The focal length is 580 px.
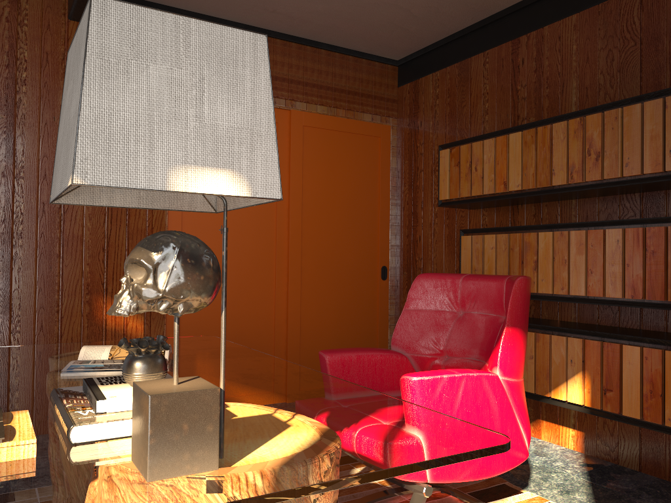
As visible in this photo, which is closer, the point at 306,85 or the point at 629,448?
the point at 629,448

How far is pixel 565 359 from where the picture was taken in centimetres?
282

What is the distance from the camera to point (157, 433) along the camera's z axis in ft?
3.08

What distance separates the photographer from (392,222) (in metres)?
4.52

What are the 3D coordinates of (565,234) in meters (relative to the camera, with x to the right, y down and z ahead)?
(1.12, -0.08, 2.83)

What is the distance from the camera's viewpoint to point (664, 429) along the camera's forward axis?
2.43 metres

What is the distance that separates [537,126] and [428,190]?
1264 millimetres

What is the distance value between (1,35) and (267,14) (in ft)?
5.01

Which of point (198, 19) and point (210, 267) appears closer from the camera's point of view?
point (198, 19)

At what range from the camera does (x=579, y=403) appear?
2.75 meters

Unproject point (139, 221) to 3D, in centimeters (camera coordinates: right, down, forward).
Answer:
(-119, -18, 353)

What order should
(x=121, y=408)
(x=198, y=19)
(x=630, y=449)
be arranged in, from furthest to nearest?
(x=630, y=449)
(x=121, y=408)
(x=198, y=19)

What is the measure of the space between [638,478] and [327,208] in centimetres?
253

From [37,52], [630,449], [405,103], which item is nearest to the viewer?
[630,449]

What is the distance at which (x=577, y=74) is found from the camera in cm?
316

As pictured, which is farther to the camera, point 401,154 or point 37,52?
point 401,154

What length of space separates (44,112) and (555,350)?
9.93 ft

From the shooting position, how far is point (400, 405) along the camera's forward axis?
146cm

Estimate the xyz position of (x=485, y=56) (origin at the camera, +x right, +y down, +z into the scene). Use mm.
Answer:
(971, -1258, 3751)

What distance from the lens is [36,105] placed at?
10.6ft

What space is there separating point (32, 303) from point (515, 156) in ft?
9.07

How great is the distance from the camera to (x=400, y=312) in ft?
14.6

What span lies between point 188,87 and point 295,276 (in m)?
3.23
